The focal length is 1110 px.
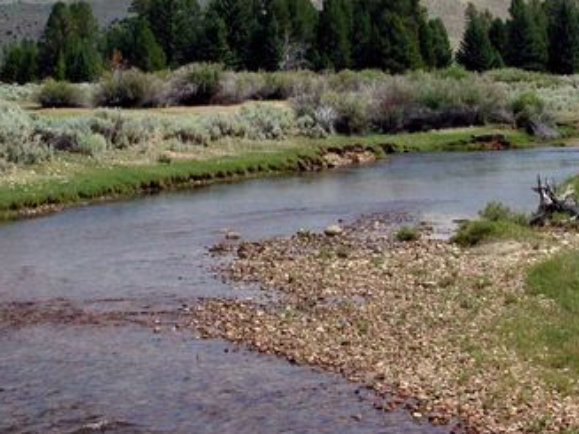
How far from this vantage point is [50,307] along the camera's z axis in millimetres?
21695

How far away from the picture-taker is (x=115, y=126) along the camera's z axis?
48.1 m

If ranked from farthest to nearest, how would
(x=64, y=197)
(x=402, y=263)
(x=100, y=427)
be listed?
(x=64, y=197) > (x=402, y=263) > (x=100, y=427)

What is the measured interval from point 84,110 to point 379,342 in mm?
46760

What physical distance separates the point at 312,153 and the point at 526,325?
3379cm

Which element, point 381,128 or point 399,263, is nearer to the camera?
point 399,263

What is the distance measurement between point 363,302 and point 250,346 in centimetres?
340

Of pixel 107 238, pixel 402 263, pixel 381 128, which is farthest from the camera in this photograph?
pixel 381 128

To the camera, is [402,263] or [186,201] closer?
[402,263]

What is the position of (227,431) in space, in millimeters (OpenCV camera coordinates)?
(-790, 2730, 14391)

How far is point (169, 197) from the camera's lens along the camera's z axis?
39.3 m

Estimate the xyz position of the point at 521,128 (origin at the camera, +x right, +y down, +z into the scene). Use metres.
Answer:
(13.81, -5.26, 65.67)

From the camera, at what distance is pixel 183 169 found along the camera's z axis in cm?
4400

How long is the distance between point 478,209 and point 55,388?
19.9 metres

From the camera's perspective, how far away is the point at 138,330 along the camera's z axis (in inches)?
778

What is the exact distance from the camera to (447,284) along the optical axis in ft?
71.3

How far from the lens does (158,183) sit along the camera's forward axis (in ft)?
137

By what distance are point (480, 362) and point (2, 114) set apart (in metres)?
32.2

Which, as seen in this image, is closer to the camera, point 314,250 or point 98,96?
point 314,250

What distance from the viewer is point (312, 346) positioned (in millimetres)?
18201

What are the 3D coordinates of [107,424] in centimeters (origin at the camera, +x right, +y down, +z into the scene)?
(-238, 270, 1475)

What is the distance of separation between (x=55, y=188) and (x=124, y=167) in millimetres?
6118

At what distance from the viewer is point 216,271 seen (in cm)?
2503
